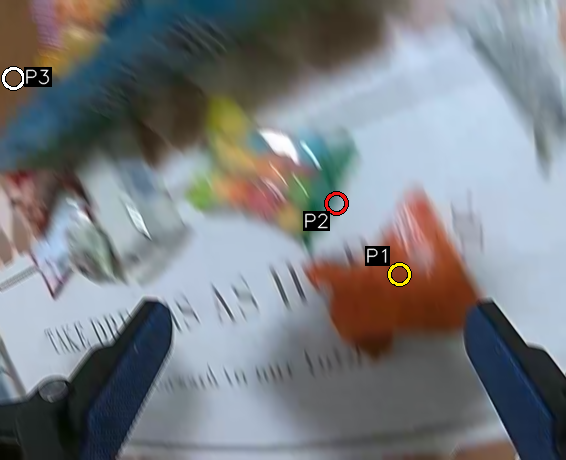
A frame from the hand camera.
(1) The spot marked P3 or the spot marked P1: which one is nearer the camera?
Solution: the spot marked P1
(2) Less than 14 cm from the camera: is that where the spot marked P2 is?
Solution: no
